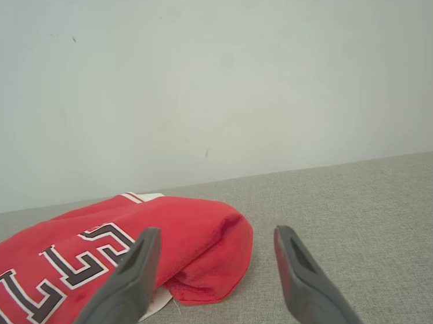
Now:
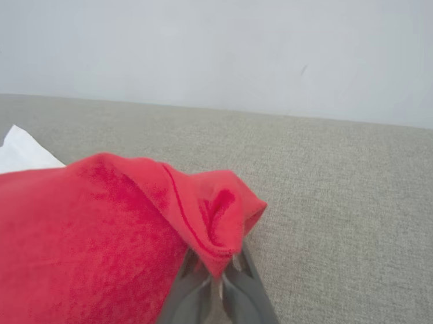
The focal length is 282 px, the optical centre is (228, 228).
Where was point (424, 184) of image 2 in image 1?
[260, 202]
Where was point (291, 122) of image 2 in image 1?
[190, 189]
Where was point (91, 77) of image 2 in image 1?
[54, 192]
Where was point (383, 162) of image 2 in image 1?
[240, 197]
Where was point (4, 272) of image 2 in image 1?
[25, 272]
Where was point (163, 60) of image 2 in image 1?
[107, 170]
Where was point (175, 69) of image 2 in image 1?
[117, 174]
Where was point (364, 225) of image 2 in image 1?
hidden
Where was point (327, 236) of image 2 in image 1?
hidden
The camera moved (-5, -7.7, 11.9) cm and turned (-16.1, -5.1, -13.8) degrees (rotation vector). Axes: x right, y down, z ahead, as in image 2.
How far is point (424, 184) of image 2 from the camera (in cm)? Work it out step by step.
Match in image 1: (260, 202)
Lens distortion: small
Without the rotation = (260, 202) rotated by (16.1, 5.1, 13.8) degrees = (304, 130)
Shift in x = 304 - 424 = -120 px
Pixels from centre = 304 - 228 = 76 px
Depth = (focal length × move right - pixels from centre × move ahead) / shift = (282 × (-5) - 76 × 11.9) / (-120) = (-1410 - 904.4) / (-120) = -2314.4 / (-120) = 19.3 cm
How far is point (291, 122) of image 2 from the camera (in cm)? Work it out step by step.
Match in image 1: (190, 189)
Lens distortion: small
Without the rotation = (190, 189) rotated by (16.1, 5.1, 13.8) degrees = (234, 98)
Shift in x = 234 - 291 = -57 px
Pixels from centre = 234 - 228 = 6 px
Depth = (focal length × move right - pixels from centre × move ahead) / shift = (282 × (-5) - 6 × 11.9) / (-57) = (-1410 - 71.4) / (-57) = -1481.4 / (-57) = 26.0 cm
